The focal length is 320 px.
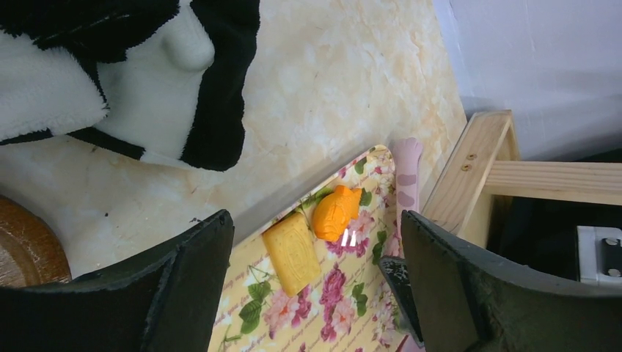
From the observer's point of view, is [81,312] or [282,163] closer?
[81,312]

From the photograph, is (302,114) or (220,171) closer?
(220,171)

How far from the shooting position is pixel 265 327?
9.05 inches

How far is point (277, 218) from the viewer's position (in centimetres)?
22.1

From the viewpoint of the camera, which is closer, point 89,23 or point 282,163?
point 89,23

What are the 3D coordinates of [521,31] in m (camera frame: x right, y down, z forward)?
(0.260, -0.184, 0.396)

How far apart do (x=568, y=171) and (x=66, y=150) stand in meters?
0.45

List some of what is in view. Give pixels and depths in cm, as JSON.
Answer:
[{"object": "orange fish-shaped pastry", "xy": [337, 213], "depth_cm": 25.2}, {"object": "brown saucer", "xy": [22, 245], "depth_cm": 13.3}, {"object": "floral tray", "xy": [322, 308], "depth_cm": 26.9}, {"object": "black-and-white striped garment", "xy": [111, 72], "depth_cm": 15.1}, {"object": "yellow rectangular pastry", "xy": [292, 253], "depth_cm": 23.5}]

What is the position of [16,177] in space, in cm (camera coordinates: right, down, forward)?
(-13.3, 0.0, 13.9)

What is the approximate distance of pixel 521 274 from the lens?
74mm

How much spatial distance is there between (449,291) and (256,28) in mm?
186

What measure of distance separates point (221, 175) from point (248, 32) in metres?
0.09

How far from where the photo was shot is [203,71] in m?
0.17

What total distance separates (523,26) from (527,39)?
0.061 ft

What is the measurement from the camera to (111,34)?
4.93 inches

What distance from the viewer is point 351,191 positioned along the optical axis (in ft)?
0.93

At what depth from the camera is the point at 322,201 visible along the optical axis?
0.26 m

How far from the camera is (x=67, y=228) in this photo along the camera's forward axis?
0.15 m
